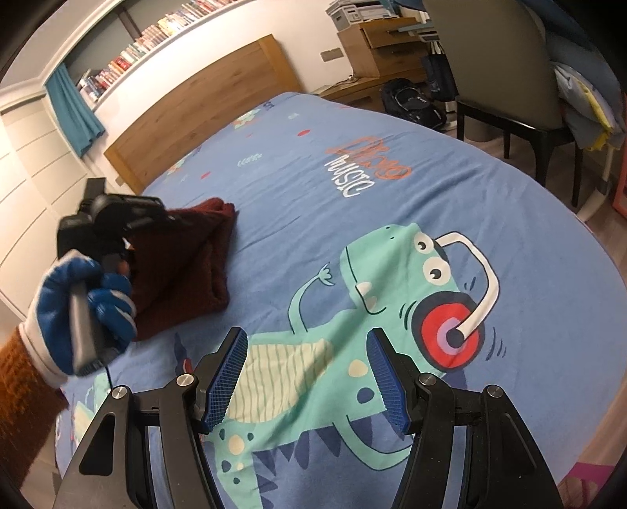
Operator: If I'm looking through this camera, how far away is the maroon garment at pixel <188, 270>?
[1] 0.295 m [2] 0.627 m
Robot: [1]
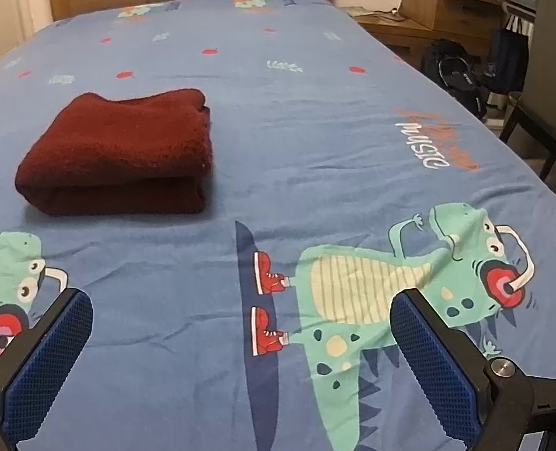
Operator: If I'm looking through this camera, how far away is point <546, 109>?
[1] 0.779 m [2] 1.345 m
Robot: [1]
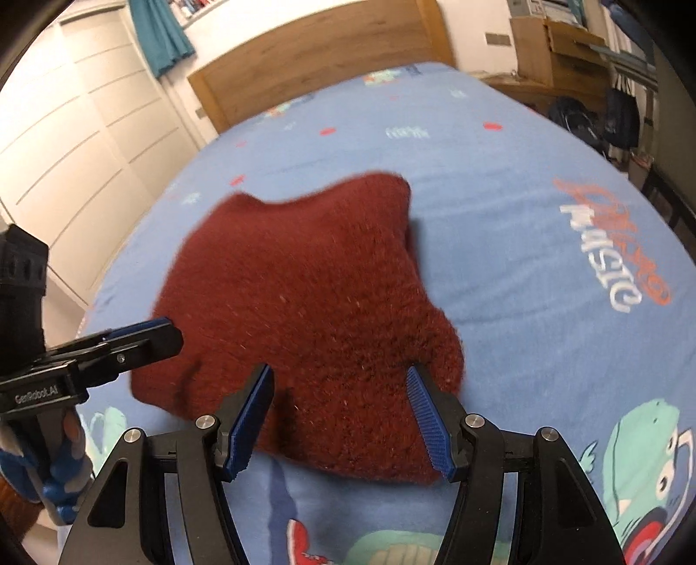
Operator: If I'm looking through this camera, how far away is point <422, 234>?
[1] 0.067 m [2] 0.130 m [3] 0.035 m [4] 0.251 m
Robot: [4]
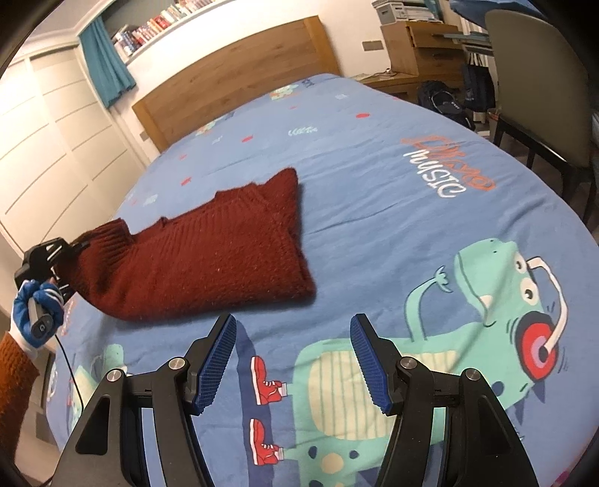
Operator: If I'm looking through this camera, how far away is the blue cartoon-print bed cover at pixel <374, 209>?
[1] 0.135 m [2] 0.195 m [3] 0.093 m [4] 0.283 m
Robot: [4]
